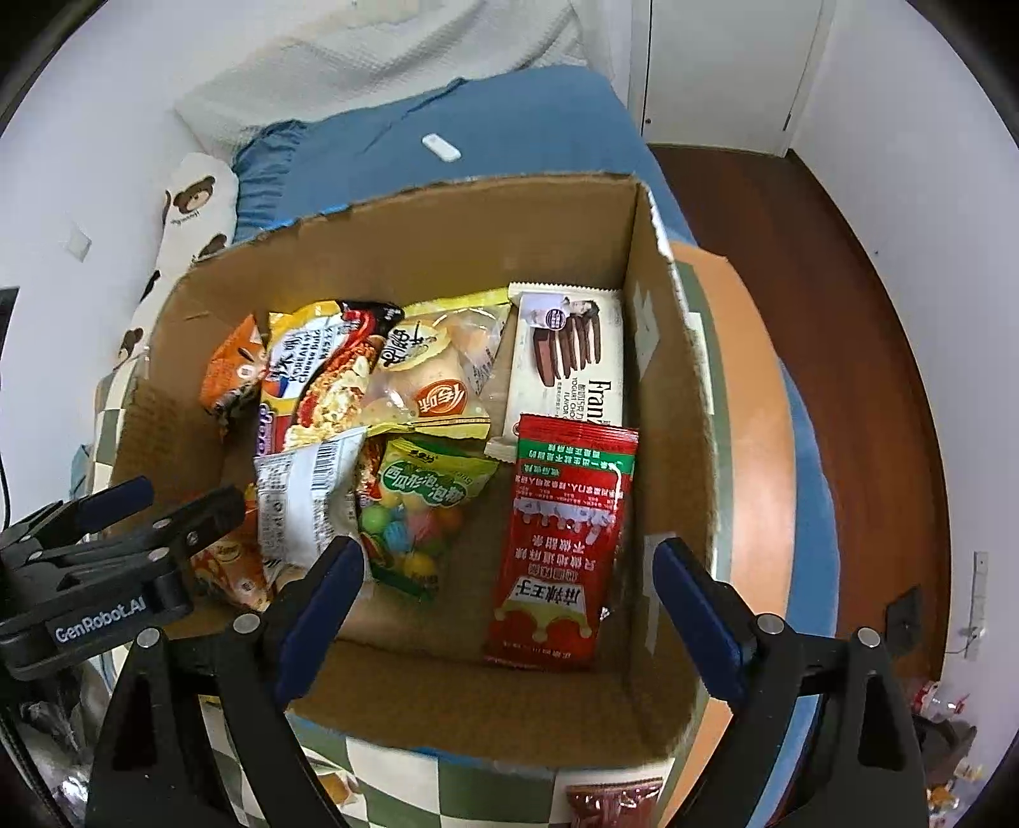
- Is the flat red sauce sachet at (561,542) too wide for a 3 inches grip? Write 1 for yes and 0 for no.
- 0
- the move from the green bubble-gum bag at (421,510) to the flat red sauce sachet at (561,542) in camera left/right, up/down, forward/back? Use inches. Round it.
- right: 3 inches, down: 0 inches, back: 1 inch
